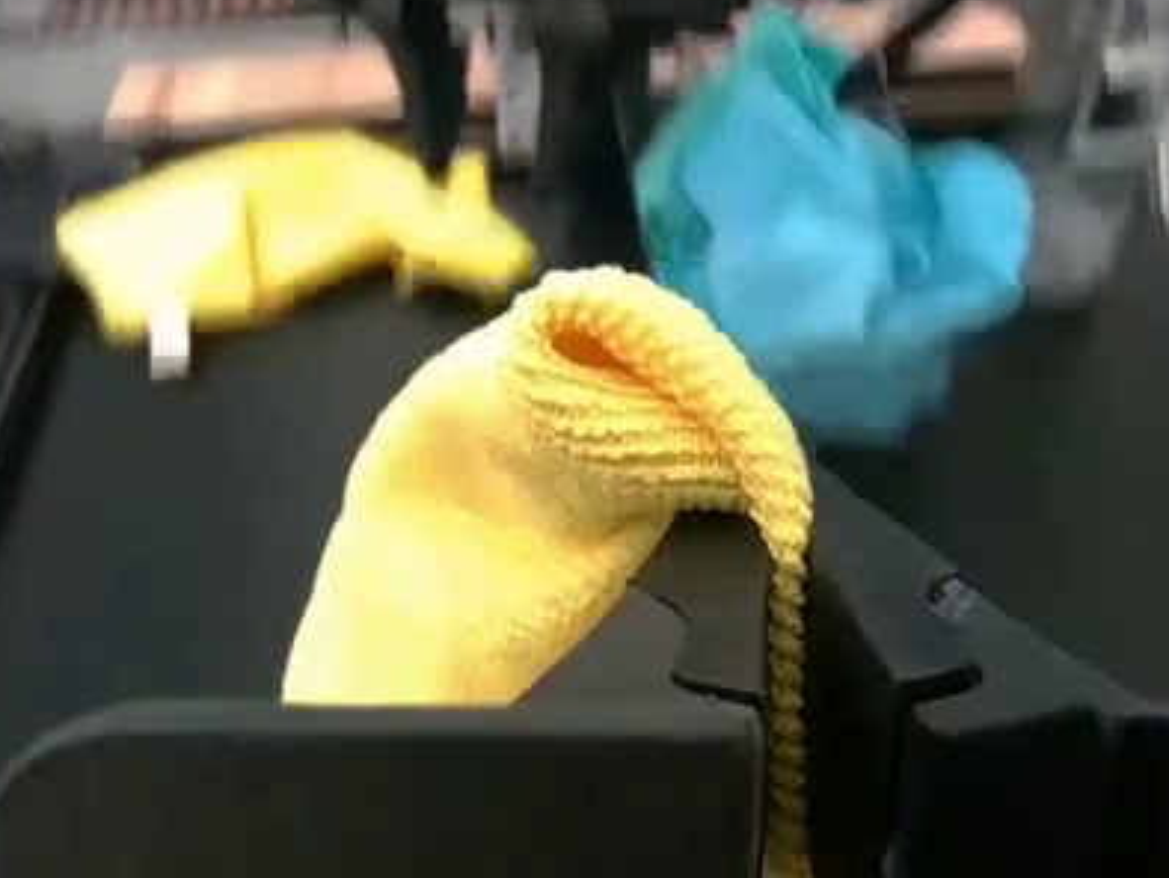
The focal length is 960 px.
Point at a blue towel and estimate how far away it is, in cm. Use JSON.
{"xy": [835, 235], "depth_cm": 42.7}
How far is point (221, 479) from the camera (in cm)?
52.0
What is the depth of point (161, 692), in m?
0.445
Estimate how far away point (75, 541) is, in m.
0.496
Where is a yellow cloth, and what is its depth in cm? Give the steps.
Pixel: (280, 212)
Endpoints: (65, 255), (489, 202)
Size in pixels = √((489 - 65)² + (255 - 202)²) = 427 px
True size ≈ 26.5 cm
Distance from the camera = focal length × true size / size in pixels = 960 × 26.5 / 427 = 59.6 cm
